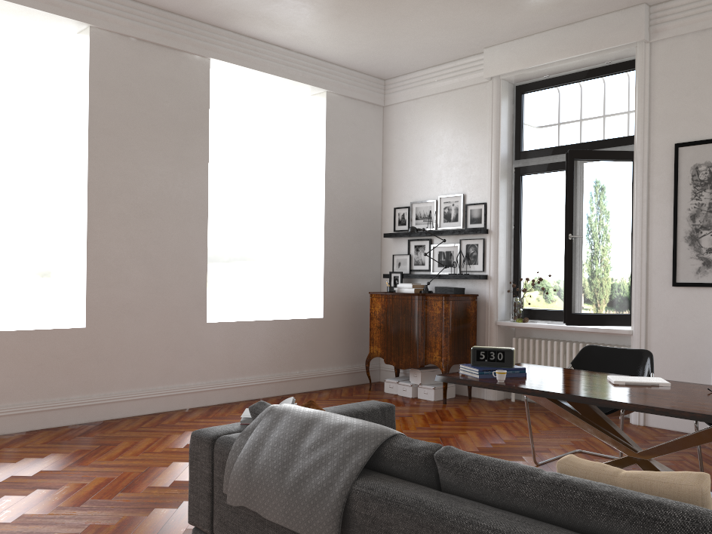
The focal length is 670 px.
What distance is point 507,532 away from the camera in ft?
6.30

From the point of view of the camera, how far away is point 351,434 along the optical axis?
2.56 meters

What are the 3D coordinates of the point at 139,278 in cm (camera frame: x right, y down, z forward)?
(-211, 11, 652)

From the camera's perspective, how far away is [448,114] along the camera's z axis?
26.7 ft

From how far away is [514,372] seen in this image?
14.0 feet

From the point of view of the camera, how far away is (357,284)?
8.59 m

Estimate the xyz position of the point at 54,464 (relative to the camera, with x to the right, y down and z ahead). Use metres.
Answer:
(-2.17, 1.42, 4.78)

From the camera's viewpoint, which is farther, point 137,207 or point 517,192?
point 517,192

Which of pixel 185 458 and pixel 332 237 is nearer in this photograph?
pixel 185 458

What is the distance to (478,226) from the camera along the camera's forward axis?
7.75 m

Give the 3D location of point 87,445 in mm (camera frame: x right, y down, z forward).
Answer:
(-2146, 1428, 5327)

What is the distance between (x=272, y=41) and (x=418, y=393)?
429 cm

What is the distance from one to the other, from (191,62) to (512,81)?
3580 mm

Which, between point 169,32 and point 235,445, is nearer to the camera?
point 235,445

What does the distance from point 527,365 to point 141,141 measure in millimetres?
4215

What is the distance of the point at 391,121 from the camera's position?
28.9 feet

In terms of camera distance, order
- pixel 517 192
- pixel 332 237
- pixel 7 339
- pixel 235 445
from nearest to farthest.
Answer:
pixel 235 445 → pixel 7 339 → pixel 517 192 → pixel 332 237

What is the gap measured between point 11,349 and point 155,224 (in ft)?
5.74

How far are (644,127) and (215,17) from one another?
4.38 meters

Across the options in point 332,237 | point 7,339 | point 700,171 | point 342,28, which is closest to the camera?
point 7,339

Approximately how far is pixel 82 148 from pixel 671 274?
221 inches

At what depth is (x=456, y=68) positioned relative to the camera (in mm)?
8010

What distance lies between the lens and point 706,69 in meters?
6.05
